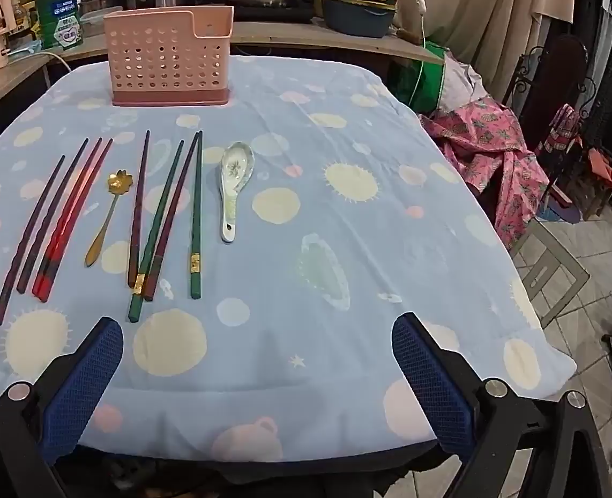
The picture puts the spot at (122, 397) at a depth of 0.173 m.
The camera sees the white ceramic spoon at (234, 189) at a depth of 0.318 m.
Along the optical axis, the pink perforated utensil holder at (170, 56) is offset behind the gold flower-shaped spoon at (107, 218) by 0.103 m.
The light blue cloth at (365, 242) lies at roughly 0.299 m from the camera.
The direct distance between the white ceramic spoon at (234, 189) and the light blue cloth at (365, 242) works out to 0.136 m.
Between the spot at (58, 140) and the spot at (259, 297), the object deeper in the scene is the spot at (58, 140).
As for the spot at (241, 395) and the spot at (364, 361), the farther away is the spot at (364, 361).
